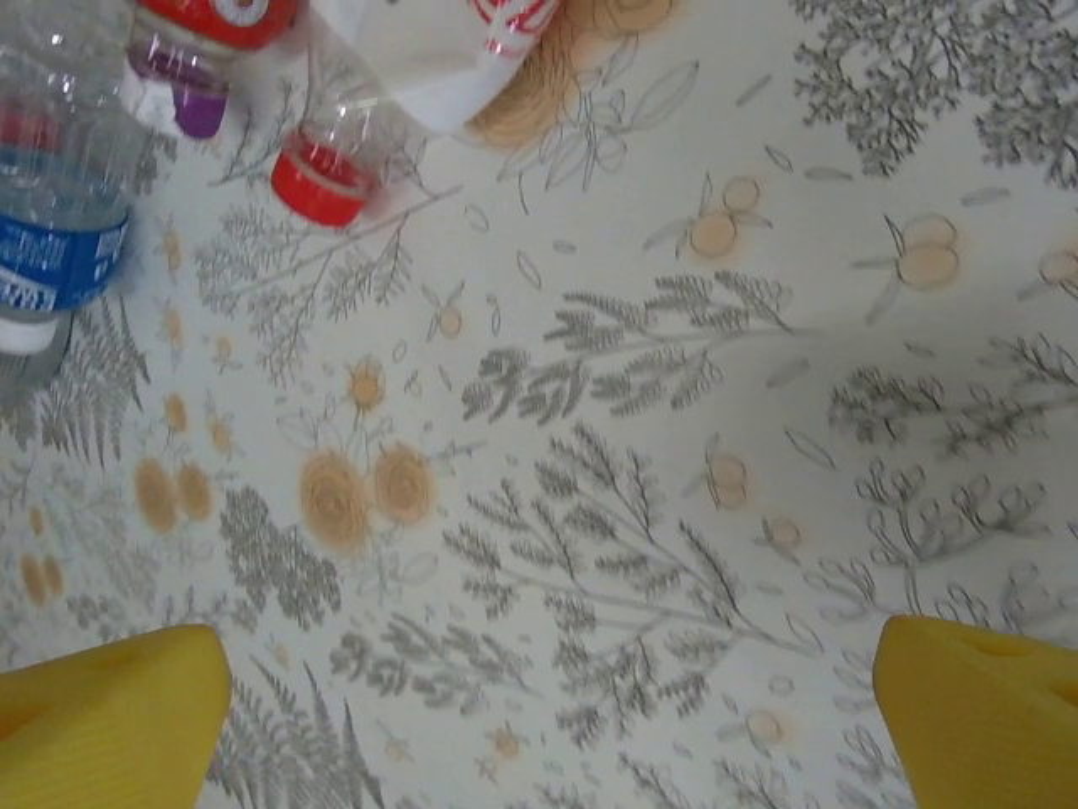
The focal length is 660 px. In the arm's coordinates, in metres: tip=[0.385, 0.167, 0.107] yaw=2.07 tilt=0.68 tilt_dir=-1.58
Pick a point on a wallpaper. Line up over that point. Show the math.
Wallpaper: pixel (548, 479)
Going straight down, the gripper lands at: (752, 504)
Gap right in the image ≈ -0.062 m
Gap up in the image ≈ 0.000 m
Image right, in the arm's axes = (cos(yaw), sin(yaw)) = (cos(2.07), sin(2.07)) = (-0.479, 0.878)
Image up, in the arm's axes = (-sin(yaw), cos(yaw)) = (-0.878, -0.479)
Move = gap right · image right + gap up · image up = -0.062 · (-0.479, 0.878) + 0.000 · (-0.878, -0.479) = (0.030, -0.054) m
Target = tip + move = (0.385, 0.167) + (0.030, -0.054) = (0.415, 0.113) m
Distance to move = √(0.030² + (-0.054)²) = 0.062 m
Lined up before moving (within 0.02 m)? 0.062 ≥ 0.02, so no
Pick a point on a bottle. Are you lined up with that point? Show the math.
Bottle: pixel (186, 42)
Going straight down, the gripper lands at: (752, 504)
Gap right in the image ≈ -0.172 m
Gap up in the image ≈ 0.139 m
Image right, in the arm's axes = (cos(yaw), sin(yaw)) = (cos(2.07), sin(2.07)) = (-0.479, 0.878)
Image up, in the arm's axes = (-sin(yaw), cos(yaw)) = (-0.878, -0.479)
Move = gap right · image right + gap up · image up = -0.172 · (-0.479, 0.878) + 0.139 · (-0.878, -0.479) = (-0.040, -0.218) m
Target = tip + move = (0.385, 0.167) + (-0.040, -0.218) = (0.345, -0.051) m
Distance to move = √((-0.040)² + (-0.218)²) = 0.222 m
Lined up (within 0.02 m)? 0.222 ≥ 0.02, so no
